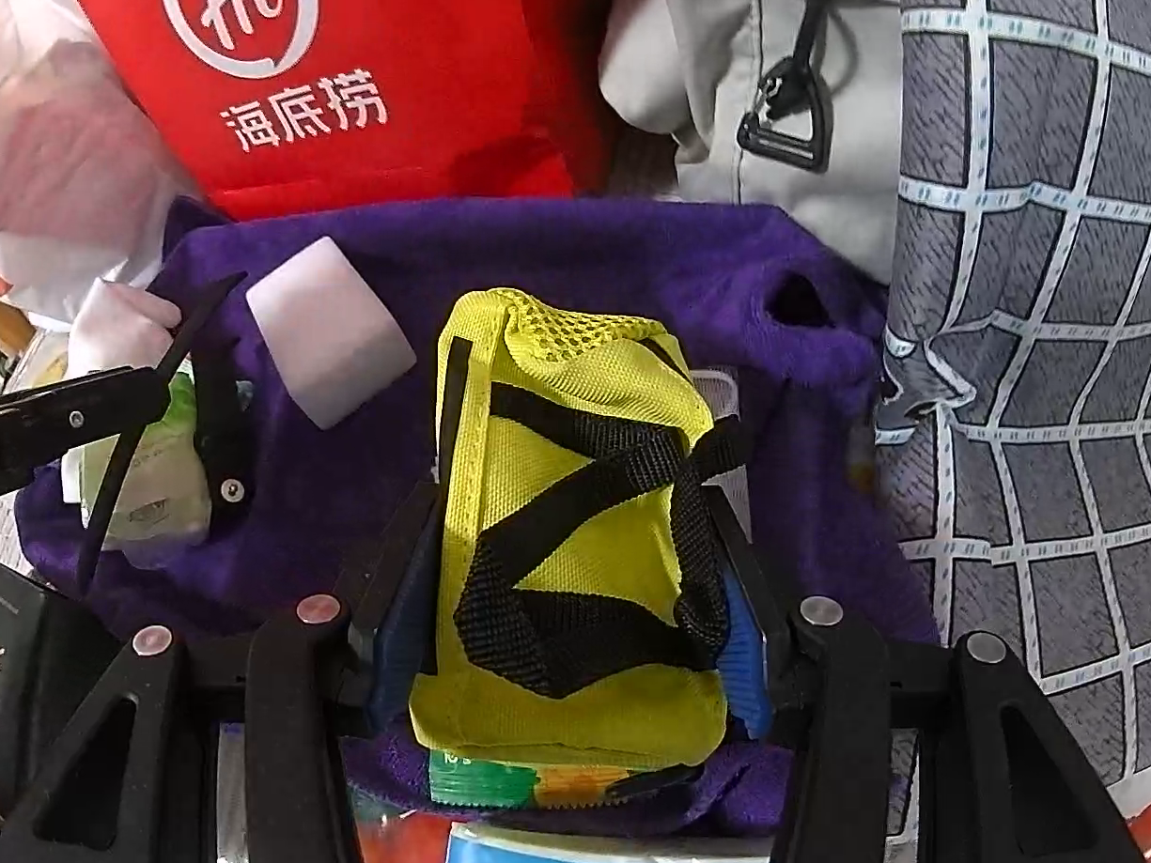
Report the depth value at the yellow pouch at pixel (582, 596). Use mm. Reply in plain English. The camera sees the yellow pouch at pixel (582, 596) at a depth of 96 mm.
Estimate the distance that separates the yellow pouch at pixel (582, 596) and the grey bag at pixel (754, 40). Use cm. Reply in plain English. Between the yellow pouch at pixel (582, 596) and the grey bag at pixel (754, 40), the distance is 18.0 cm.
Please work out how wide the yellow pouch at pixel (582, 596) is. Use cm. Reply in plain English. The estimated width of the yellow pouch at pixel (582, 596) is 4.8 cm.
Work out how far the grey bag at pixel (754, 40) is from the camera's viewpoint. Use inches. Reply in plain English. From the viewpoint of this photo, the grey bag at pixel (754, 40) is 6.8 in away.
